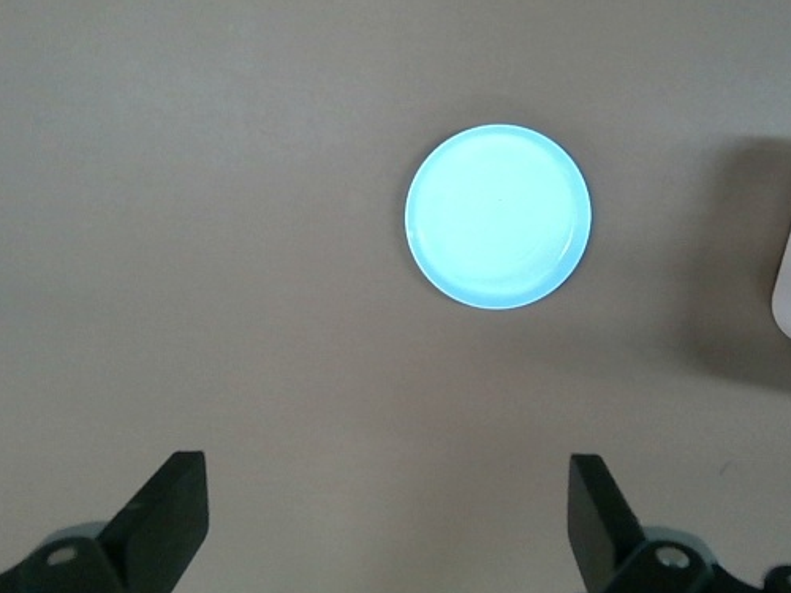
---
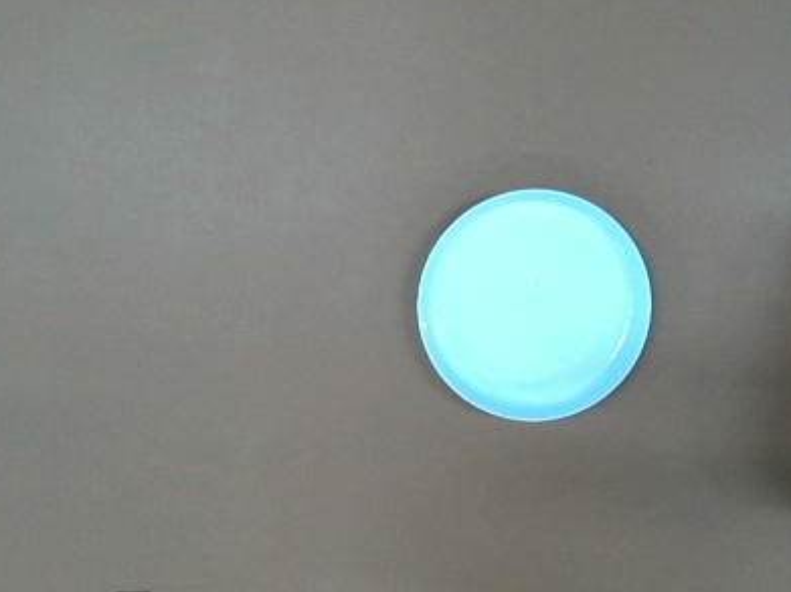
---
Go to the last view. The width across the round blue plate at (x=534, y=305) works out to seven inches.
